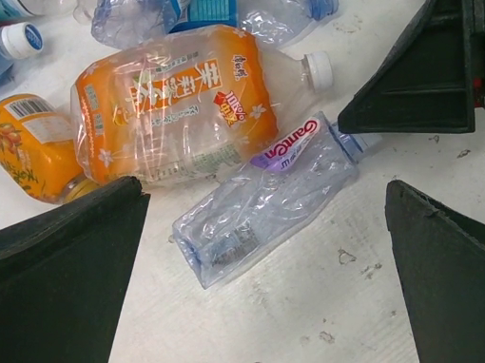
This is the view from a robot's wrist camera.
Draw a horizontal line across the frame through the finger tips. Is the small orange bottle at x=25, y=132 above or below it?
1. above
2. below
1

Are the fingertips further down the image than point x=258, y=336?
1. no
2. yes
1

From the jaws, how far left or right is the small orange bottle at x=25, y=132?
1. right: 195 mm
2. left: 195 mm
2

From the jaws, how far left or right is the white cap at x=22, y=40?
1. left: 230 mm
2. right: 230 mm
1

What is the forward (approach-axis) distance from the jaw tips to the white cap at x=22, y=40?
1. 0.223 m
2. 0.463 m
1

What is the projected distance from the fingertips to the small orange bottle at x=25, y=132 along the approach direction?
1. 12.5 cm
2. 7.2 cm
1

